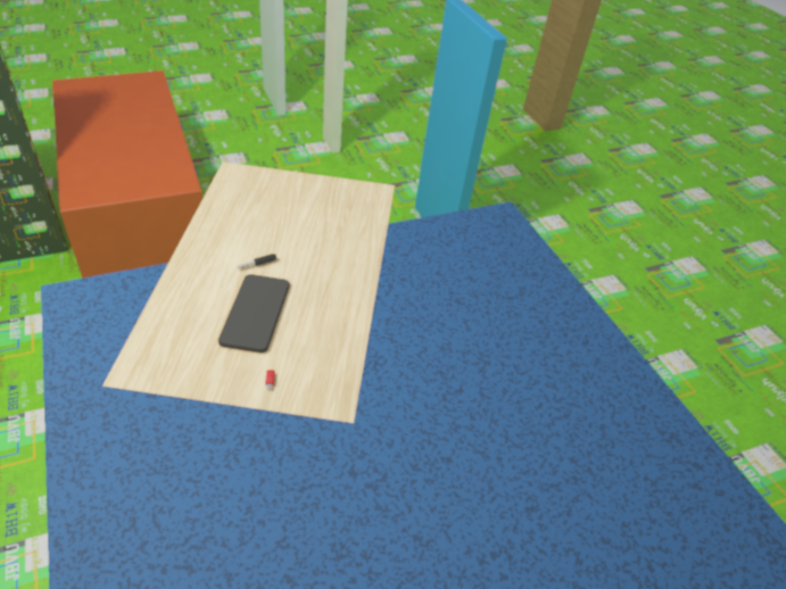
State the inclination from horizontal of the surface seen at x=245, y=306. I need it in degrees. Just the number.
0
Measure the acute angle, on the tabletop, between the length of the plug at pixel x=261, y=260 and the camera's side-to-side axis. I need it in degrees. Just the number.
30
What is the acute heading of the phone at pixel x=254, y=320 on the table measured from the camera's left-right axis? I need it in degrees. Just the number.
83
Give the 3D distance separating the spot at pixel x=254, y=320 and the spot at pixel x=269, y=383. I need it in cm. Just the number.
11.9
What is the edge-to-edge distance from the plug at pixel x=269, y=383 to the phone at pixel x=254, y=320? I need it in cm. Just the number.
3.5
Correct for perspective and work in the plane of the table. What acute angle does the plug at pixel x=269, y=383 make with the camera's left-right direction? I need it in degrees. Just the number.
87
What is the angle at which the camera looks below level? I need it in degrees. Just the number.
44
